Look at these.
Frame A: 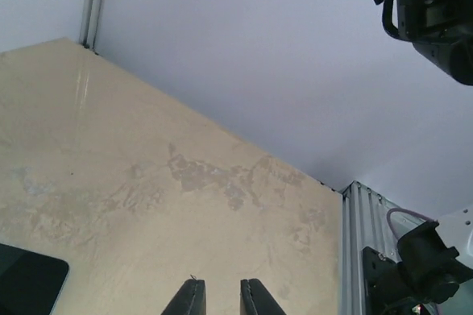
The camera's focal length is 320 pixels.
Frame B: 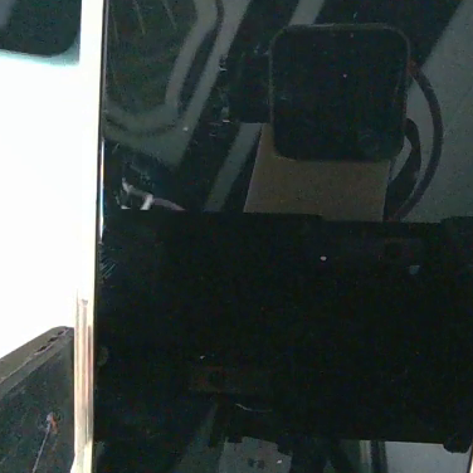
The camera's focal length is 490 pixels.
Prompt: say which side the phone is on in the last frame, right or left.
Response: right

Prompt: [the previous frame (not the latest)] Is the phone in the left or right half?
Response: left

